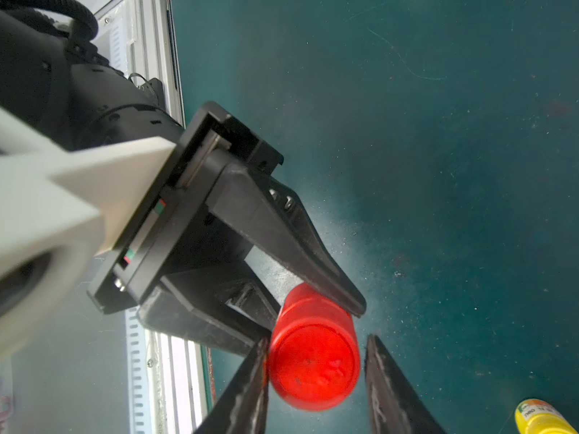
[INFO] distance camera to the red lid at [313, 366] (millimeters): 82
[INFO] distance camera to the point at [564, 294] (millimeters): 186
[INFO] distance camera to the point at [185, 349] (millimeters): 349
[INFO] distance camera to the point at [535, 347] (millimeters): 192
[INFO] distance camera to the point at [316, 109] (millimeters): 302
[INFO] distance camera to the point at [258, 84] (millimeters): 345
